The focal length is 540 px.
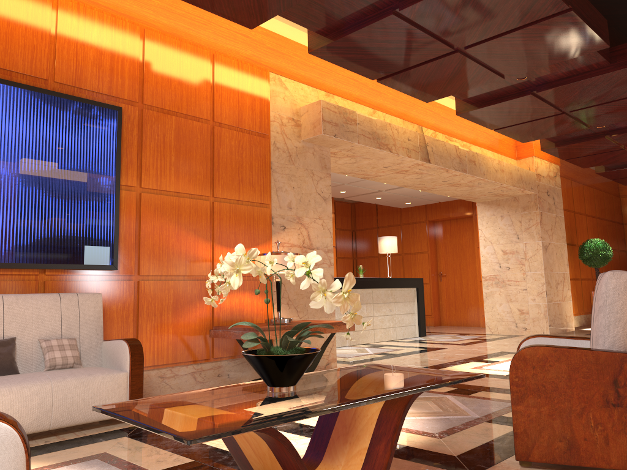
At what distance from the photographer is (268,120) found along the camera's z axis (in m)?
6.20

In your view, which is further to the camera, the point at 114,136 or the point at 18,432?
the point at 114,136

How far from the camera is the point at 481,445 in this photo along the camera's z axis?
3099 mm

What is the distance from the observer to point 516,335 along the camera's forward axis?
414 inches

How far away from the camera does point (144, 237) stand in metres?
4.92

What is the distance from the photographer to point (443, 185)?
378 inches

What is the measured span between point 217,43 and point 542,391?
469 centimetres

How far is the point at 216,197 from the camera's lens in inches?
219

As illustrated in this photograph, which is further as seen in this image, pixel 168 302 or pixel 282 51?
pixel 282 51

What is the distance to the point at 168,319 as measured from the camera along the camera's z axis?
4.99 meters

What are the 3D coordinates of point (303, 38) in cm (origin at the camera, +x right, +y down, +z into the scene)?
(-13, -221, 687)

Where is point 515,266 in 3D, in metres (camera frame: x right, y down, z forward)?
(4.06, 1.07, 10.88)

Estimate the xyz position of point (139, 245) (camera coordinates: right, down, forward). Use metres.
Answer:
(-1.56, 0.29, 4.89)

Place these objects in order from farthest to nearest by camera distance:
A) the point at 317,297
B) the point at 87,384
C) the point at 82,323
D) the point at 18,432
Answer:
the point at 82,323 > the point at 87,384 > the point at 317,297 > the point at 18,432

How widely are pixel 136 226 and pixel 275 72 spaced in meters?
2.61

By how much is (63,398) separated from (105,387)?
0.92 ft

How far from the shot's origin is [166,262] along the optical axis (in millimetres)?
5047

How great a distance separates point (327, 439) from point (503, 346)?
671 centimetres

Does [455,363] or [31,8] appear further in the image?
[455,363]

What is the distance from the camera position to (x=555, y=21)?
4931mm

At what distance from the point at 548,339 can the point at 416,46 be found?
3.24 m

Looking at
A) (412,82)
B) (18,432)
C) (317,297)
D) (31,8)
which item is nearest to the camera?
(18,432)

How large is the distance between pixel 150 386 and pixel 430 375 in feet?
10.3
